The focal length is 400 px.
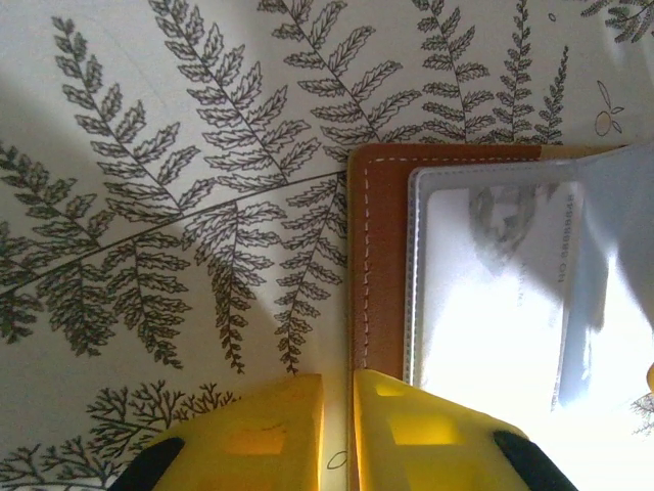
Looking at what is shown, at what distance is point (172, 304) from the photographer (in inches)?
2.97

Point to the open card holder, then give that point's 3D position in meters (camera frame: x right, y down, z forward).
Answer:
(380,256), at (0.011, 0.002, 0.091)

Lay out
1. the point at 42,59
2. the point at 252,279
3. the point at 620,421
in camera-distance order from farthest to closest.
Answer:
the point at 620,421 → the point at 252,279 → the point at 42,59

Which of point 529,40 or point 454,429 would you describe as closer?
point 454,429

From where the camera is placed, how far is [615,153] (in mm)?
123

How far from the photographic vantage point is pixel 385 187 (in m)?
0.088

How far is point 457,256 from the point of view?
95mm

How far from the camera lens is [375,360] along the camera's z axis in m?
0.096

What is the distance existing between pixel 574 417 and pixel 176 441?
0.486 feet

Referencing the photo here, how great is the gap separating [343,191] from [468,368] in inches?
2.30

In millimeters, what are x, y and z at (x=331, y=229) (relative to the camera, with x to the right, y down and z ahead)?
(0, -4, 89)

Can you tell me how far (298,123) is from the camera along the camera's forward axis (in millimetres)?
81

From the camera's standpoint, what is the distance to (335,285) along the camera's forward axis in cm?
9.2

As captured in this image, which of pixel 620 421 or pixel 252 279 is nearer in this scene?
pixel 252 279

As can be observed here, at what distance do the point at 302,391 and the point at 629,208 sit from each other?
0.124 metres

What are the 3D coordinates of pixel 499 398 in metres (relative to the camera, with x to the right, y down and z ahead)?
(0.050, 0.045, 0.116)

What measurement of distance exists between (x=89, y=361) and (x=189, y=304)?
1.9 cm

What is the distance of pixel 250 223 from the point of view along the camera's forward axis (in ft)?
0.262

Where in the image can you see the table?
(154, 205)
